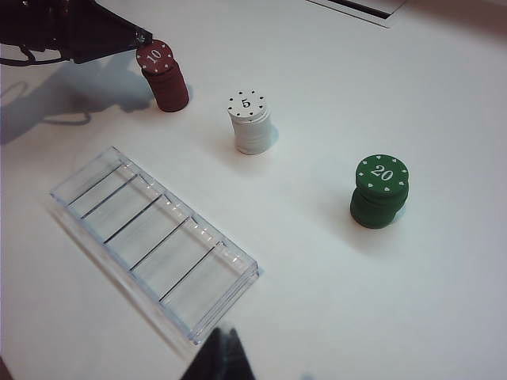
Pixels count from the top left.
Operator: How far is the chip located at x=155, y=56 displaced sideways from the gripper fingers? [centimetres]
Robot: Estimate: 10.9 cm to the left.
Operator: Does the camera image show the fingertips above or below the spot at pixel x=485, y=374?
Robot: The fingertips appear above the spot at pixel x=485, y=374 in the camera image.
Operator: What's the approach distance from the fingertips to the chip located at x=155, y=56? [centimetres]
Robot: The chip located at x=155, y=56 is 34.4 cm ahead.
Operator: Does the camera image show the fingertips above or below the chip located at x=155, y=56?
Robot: The fingertips appear below the chip located at x=155, y=56 in the camera image.
